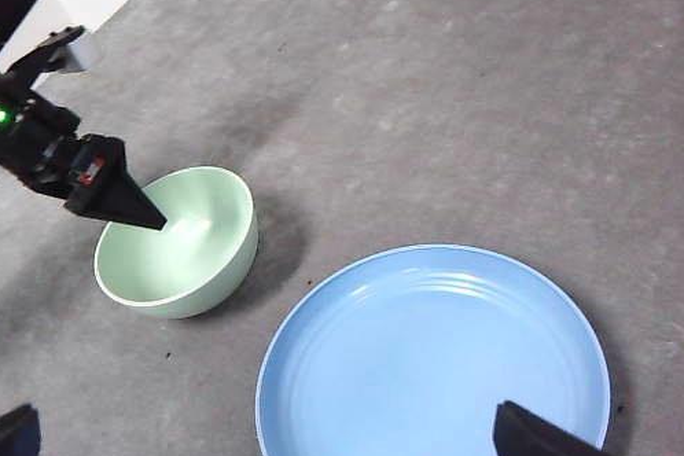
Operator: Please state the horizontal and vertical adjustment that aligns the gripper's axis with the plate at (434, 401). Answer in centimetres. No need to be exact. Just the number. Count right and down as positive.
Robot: 10, 13
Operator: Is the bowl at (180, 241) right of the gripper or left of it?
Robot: left
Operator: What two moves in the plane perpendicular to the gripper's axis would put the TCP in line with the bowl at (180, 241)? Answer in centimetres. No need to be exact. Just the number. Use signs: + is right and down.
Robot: -7, 9
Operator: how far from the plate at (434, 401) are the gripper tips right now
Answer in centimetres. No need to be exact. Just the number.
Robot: 27
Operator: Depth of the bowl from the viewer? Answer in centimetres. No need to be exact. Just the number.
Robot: 54
